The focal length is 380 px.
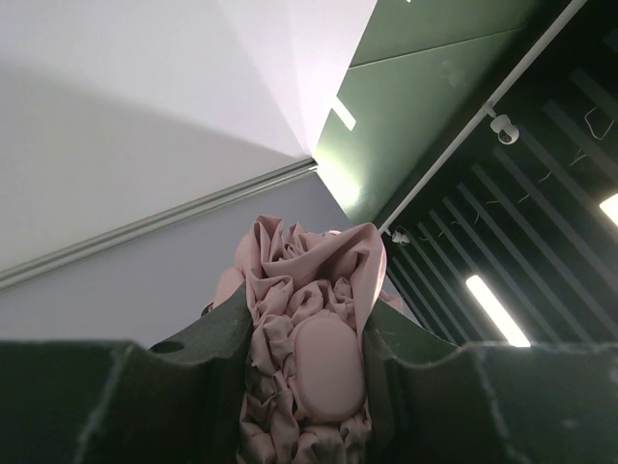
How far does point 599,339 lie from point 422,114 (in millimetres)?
1415

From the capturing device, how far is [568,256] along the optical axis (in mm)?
1804

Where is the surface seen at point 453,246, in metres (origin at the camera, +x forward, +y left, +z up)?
(2.424, -0.908, -0.071)

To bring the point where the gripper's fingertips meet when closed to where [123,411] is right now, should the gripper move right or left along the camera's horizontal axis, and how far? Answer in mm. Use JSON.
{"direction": "left", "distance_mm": 18}

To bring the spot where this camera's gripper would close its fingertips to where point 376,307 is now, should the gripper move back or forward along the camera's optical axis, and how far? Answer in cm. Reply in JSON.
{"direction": "back", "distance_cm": 4.5}

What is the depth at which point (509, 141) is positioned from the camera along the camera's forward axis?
1.663 m

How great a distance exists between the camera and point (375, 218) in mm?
2786

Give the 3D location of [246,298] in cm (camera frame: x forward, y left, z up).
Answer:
(11.2, 1.9, -1.9)

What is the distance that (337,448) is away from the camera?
0.090 meters

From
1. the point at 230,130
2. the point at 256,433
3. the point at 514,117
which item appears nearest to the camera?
the point at 256,433

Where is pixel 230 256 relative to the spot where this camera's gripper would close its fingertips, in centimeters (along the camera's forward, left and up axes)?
(78.9, 20.2, -3.6)

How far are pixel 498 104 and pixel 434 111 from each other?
0.386m

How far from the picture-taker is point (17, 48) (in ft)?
1.424

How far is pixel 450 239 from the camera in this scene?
7.955ft

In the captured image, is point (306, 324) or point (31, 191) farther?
point (31, 191)

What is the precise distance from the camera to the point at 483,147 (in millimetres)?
1919

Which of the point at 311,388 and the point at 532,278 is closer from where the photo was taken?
the point at 311,388

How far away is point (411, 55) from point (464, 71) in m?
0.441

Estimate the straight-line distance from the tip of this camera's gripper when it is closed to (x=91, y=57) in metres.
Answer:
0.516

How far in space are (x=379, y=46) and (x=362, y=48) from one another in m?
0.069

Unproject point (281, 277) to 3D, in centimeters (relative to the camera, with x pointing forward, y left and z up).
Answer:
(11.4, 0.9, -1.3)

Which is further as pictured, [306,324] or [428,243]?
[428,243]

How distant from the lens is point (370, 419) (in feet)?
0.315

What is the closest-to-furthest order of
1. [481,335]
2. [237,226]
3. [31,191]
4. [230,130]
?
[31,191] < [230,130] < [237,226] < [481,335]

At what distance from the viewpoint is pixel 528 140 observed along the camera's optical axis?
5.694ft

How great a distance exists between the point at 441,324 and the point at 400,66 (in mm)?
2203

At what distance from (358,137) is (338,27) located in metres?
0.726
